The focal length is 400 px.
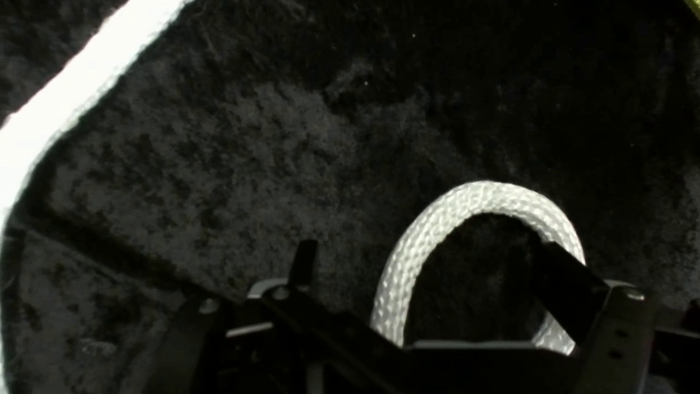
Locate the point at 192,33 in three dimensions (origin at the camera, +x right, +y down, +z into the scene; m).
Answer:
(-0.063, -0.066, 0.159)

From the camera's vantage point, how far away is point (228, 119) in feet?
0.524

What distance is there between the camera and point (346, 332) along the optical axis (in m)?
0.091

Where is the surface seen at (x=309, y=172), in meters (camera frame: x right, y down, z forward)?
(-0.017, -0.011, 0.164)

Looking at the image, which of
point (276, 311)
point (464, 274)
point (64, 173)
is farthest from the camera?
point (464, 274)

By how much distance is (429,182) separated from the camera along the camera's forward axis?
0.567 feet

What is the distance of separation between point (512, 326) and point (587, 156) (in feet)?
0.283

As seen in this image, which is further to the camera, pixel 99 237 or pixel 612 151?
pixel 612 151

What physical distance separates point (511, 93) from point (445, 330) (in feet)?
0.359

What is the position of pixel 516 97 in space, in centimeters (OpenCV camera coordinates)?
(7.5, -4.7, 18.3)

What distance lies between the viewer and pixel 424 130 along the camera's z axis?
6.88 inches

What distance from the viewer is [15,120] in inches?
5.26

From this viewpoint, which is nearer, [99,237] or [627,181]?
[99,237]

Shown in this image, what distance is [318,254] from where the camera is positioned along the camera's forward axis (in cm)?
15.6

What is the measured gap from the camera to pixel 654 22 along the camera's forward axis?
0.198 meters

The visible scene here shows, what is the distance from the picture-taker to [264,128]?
0.531ft

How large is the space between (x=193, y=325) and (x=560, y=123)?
0.174 metres

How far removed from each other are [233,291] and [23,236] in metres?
0.076

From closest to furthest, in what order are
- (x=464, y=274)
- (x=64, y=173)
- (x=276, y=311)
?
1. (x=276, y=311)
2. (x=64, y=173)
3. (x=464, y=274)

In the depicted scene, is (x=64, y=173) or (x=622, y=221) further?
(x=622, y=221)

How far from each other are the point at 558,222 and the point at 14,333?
209 millimetres

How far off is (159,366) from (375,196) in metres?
0.104

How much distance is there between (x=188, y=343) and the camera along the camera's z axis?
93mm
